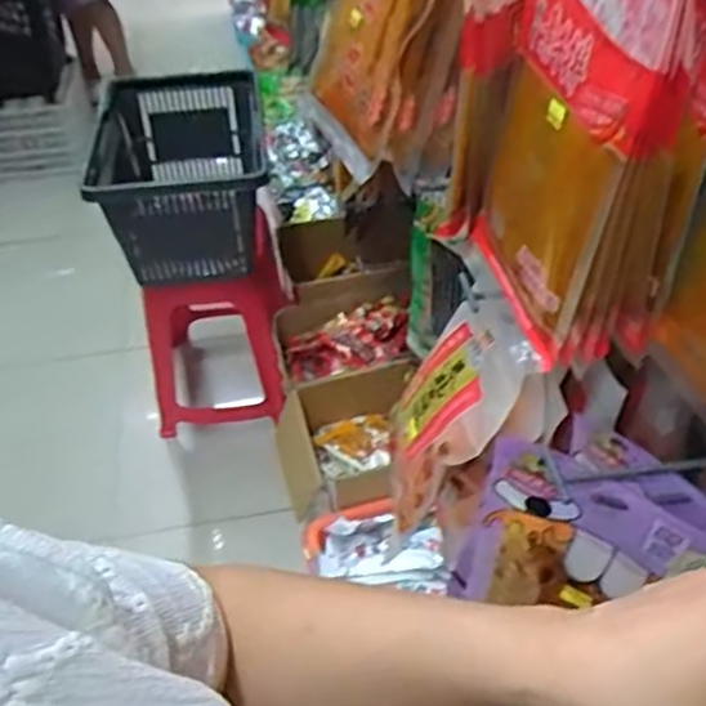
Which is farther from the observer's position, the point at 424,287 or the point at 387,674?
the point at 424,287

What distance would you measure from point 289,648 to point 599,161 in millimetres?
308

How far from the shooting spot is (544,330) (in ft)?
1.615

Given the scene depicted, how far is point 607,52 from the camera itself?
404mm

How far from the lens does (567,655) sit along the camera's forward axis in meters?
0.295

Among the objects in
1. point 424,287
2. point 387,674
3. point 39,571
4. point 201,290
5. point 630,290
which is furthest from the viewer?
point 201,290

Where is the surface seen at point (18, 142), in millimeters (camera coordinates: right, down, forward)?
(-1072, -676, 2400)

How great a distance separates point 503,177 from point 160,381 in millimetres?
1295

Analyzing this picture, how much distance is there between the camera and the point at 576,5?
1.433 feet

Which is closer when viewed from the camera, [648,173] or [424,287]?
[648,173]

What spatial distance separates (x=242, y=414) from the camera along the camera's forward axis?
5.424 ft

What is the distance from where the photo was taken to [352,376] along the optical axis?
145.7cm

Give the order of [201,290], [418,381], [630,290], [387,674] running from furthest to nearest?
1. [201,290]
2. [418,381]
3. [630,290]
4. [387,674]

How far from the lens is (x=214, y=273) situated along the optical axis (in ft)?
4.731

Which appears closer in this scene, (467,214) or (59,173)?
(467,214)

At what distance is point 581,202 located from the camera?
0.447m

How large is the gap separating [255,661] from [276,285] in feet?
4.443

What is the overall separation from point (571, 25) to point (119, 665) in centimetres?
41.2

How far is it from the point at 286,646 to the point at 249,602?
0.033 metres

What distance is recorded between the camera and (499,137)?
56.5cm

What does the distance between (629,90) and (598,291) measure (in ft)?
0.399

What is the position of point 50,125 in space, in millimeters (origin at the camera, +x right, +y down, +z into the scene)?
(-932, -702, 2310)

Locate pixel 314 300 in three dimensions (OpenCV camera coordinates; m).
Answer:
(-0.081, -0.111, 1.596)
